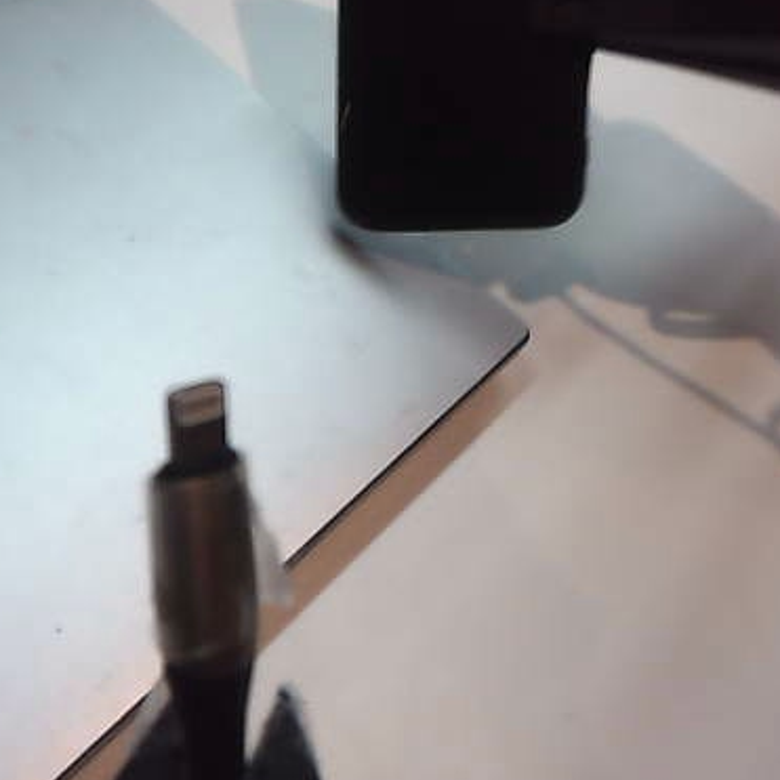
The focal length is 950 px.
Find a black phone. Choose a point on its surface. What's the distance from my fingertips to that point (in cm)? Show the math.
Where the fingertips would meet: at (227, 727), depth ≈ 9.5 cm
Black phone: at (459, 101), depth ≈ 30.2 cm
Forward = object depth − fingertip depth = 30.2 − 9.5 = 20.7 cm
Right of the fingertips ≈ 5.3 cm
Down from the fingertips ≈ -11.5 cm
Straight-line distance = √(forward² + right² + down²) = √(20.7² + 5.3² + (-11.5)²) = 24.3 cm
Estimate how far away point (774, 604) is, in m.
0.30
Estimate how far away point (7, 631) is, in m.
0.23
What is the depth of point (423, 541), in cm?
29.0
